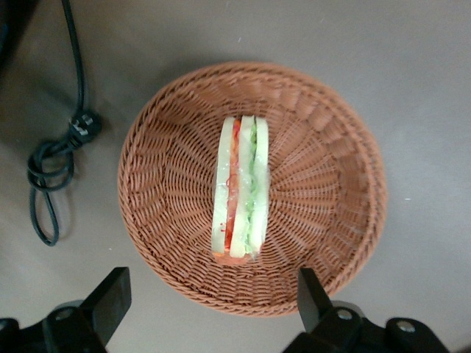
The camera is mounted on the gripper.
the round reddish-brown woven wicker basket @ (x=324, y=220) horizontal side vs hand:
right
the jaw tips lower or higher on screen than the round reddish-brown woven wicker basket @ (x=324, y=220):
lower
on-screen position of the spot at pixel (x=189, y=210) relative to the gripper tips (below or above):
above
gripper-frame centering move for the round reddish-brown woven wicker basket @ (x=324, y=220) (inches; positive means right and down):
(4.7, 1.0)
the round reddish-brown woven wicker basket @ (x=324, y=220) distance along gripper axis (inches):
7.0
